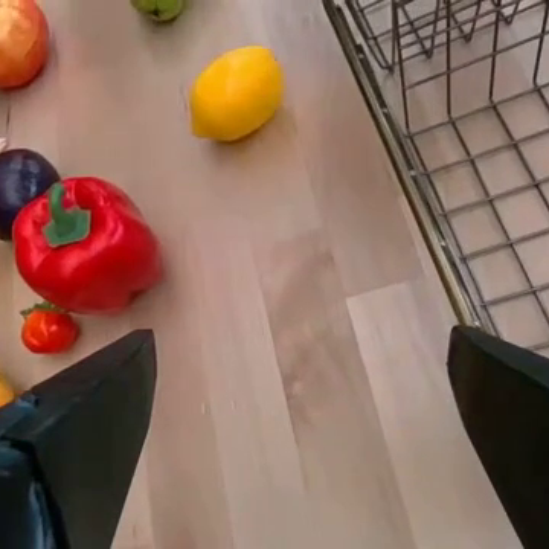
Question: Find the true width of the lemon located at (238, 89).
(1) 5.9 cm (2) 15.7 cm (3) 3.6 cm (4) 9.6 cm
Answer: (1) 5.9 cm

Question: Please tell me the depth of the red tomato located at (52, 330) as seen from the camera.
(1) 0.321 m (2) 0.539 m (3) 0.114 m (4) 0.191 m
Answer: (1) 0.321 m

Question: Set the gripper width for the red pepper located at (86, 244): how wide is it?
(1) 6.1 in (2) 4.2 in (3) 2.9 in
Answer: (3) 2.9 in

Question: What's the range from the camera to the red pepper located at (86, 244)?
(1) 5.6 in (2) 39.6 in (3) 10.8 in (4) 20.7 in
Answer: (3) 10.8 in

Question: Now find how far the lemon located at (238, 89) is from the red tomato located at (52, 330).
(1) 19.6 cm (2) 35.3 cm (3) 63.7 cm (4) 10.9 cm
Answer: (1) 19.6 cm

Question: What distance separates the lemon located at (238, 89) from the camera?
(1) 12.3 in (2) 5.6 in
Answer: (1) 12.3 in

